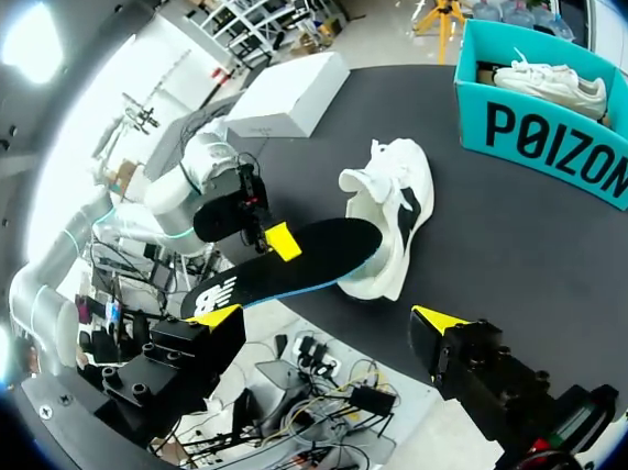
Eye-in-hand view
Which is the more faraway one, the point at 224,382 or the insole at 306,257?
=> the point at 224,382
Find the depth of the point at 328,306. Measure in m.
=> roughly 0.410m
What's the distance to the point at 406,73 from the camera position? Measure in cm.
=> roughly 48.7cm
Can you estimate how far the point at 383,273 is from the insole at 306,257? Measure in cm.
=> roughly 10.8cm
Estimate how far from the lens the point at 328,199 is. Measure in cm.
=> roughly 48.8cm
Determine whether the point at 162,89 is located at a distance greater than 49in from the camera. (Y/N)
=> Y
